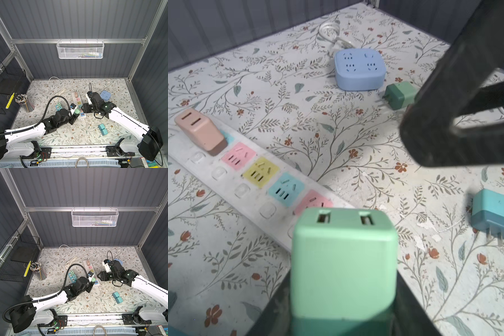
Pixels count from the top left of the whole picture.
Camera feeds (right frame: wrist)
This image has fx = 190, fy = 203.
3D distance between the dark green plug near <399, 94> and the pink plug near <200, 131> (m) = 0.301
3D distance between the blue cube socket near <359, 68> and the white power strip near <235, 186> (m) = 0.293
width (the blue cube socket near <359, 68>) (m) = 0.099
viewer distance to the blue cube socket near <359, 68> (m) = 0.365
